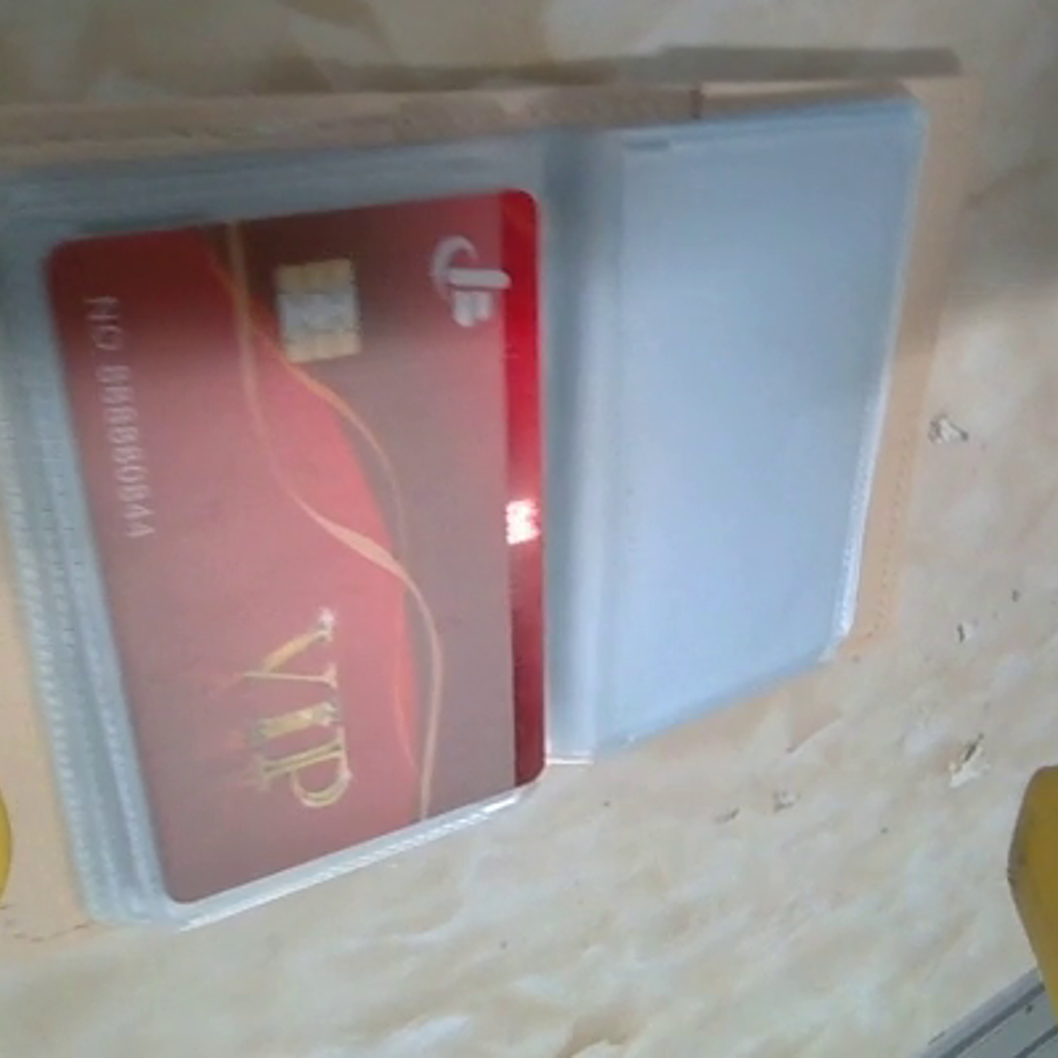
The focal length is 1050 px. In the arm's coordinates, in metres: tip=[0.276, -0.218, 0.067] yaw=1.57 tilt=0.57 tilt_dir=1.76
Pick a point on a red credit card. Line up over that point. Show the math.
Red credit card: pixel (303, 388)
Spot straight below the gripper: (317, 596)
Gap right in the picture ≈ -0.001 m
Gap up in the picture ≈ 0.028 m
Picture right, in the arm's axes = (cos(yaw), sin(yaw)) = (cos(1.57), sin(1.57)) = (0.001, 1.000)
Picture up, in the arm's axes = (-sin(yaw), cos(yaw)) = (-1.000, 0.001)
Move = gap right * picture right + gap up * picture up = -0.001 * (0.001, 1.000) + 0.028 * (-1.000, 0.001) = (-0.028, -0.001) m
Goal = tip + move = (0.276, -0.218) + (-0.028, -0.001) = (0.248, -0.219) m
Distance to move = sqrt((-0.028)^2 + (-0.001)^2) = 0.028 m
Already lined up (within 0.02 m)? 0.028 >= 0.02, so no
